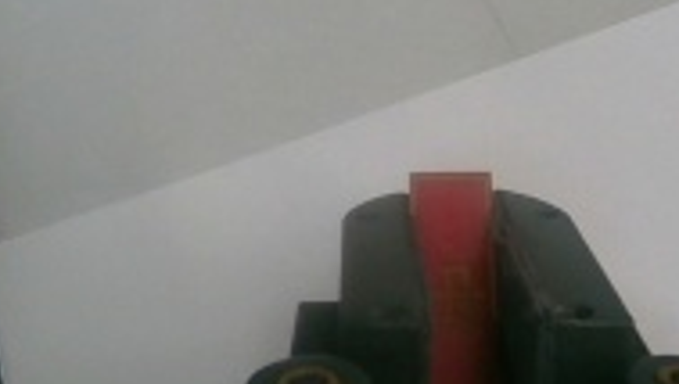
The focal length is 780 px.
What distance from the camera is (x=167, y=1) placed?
0.556 ft

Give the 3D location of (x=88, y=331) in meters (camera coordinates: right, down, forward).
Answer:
(-0.044, 0.025, 0.138)

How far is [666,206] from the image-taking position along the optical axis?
0.141 m

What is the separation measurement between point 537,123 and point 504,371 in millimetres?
73

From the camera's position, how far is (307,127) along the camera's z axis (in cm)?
15.3

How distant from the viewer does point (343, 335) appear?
0.078 meters

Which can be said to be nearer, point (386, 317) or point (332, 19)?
point (386, 317)

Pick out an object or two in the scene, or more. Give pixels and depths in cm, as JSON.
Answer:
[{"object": "red block", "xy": [454, 303], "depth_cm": 9.5}]

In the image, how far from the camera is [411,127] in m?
0.151

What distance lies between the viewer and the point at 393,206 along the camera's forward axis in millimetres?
113

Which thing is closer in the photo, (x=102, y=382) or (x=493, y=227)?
(x=493, y=227)

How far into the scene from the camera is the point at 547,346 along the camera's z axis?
2.92 inches

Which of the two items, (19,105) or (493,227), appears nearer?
(493,227)

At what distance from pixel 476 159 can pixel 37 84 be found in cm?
9.0

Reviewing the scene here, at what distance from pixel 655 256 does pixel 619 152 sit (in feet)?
0.071

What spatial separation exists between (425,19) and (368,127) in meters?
0.029

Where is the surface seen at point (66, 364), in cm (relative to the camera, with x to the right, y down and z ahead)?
(-4.7, 3.0, 13.5)

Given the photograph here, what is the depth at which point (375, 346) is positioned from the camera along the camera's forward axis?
0.078m
